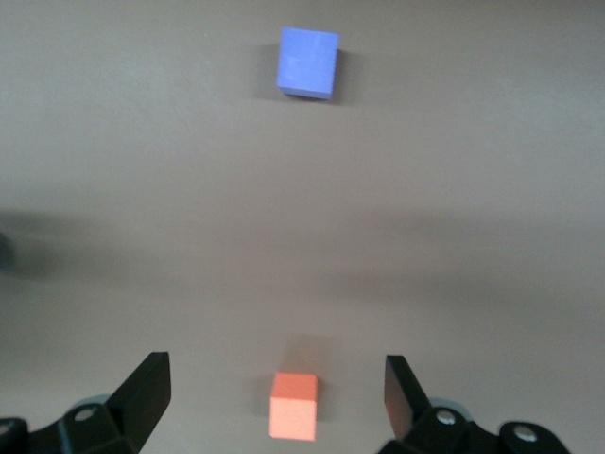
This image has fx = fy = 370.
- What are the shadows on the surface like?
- The shadows are soft and blurry-edged.
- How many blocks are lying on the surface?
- Two blocks
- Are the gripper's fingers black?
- Yes, the gripper's fingers are black.
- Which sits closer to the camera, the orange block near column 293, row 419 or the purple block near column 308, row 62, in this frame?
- The purple block
